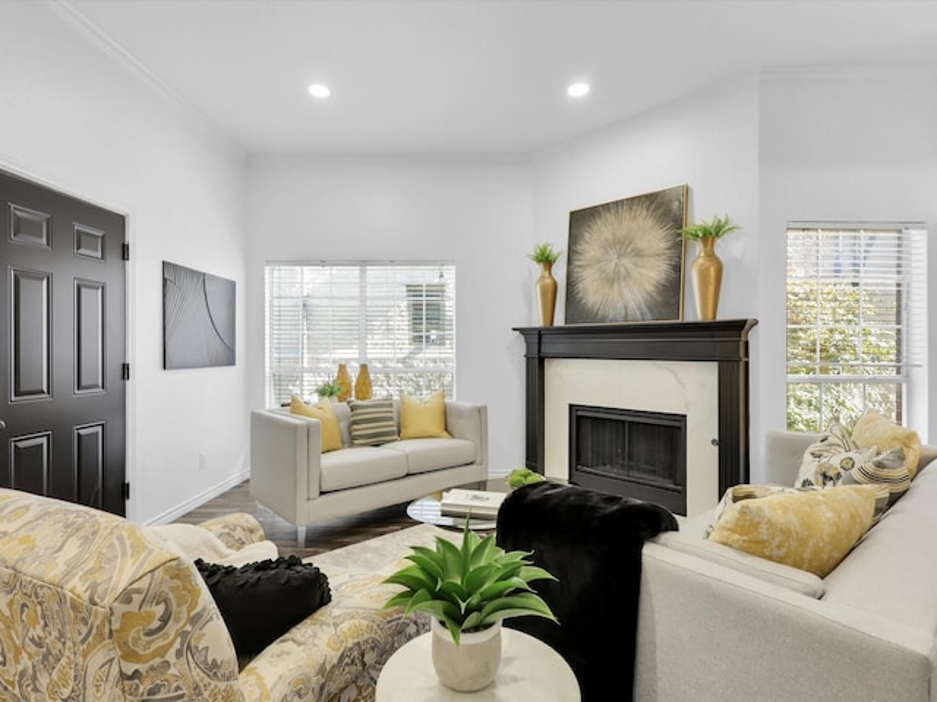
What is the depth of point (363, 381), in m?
4.617
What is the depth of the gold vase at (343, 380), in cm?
458.0
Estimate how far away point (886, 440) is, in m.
2.182
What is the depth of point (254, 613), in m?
1.140
